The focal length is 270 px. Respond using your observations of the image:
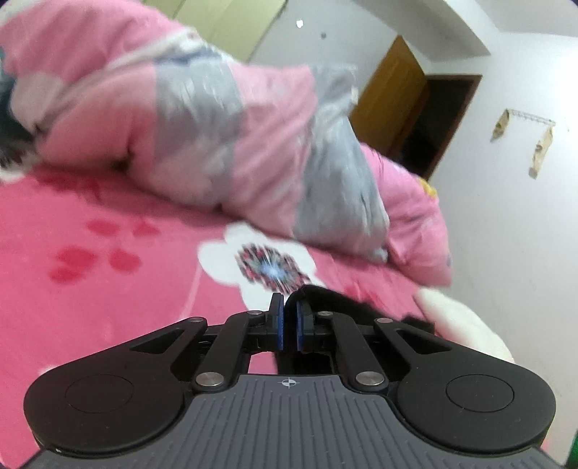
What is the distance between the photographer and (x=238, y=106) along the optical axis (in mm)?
364

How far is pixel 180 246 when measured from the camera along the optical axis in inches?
14.52

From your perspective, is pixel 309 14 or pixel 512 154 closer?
pixel 512 154

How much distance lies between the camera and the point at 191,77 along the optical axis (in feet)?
1.042

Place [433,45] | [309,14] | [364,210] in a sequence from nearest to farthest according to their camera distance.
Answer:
[364,210], [309,14], [433,45]

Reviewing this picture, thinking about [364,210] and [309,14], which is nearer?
[364,210]

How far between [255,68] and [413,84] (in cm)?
246.7

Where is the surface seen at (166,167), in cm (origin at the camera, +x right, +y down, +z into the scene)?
(-18.7, -10.4, 36.8)

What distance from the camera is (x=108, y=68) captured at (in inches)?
9.98

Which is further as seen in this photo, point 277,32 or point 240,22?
point 277,32

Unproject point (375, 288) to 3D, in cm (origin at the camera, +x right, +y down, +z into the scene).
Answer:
(19.0, 11.6, 58.0)

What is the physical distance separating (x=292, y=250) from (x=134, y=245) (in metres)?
0.300

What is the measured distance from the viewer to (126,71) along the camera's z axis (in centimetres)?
26.7

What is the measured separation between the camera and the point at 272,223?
528 mm

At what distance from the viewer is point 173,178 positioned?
386mm

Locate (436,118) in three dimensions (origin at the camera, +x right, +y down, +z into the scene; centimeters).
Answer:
(138.6, -111.7, 210.9)

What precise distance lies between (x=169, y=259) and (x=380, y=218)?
1.440 ft

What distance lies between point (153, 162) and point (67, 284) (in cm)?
22.8

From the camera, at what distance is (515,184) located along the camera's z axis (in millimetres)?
1169

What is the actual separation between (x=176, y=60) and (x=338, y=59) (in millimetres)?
2313

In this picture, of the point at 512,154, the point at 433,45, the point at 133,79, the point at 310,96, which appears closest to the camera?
the point at 133,79

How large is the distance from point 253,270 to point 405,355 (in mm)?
362

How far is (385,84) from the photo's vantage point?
79.05 inches
